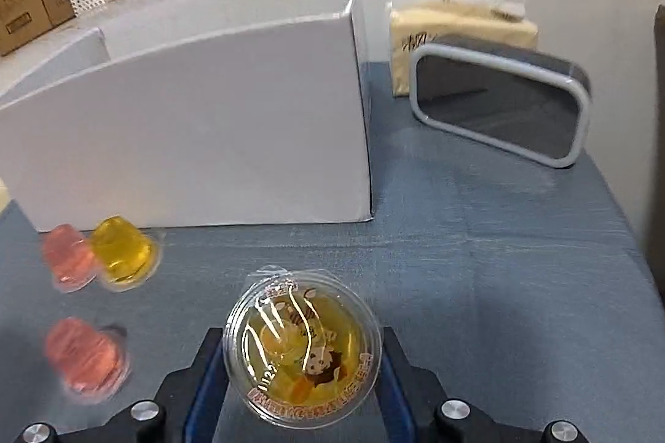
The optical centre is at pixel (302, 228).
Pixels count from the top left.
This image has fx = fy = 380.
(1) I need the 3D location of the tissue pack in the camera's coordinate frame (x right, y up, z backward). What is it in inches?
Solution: (5.2, 6.8, -10.1)
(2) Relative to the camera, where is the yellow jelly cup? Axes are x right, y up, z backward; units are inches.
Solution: (0.1, -1.2, -4.0)
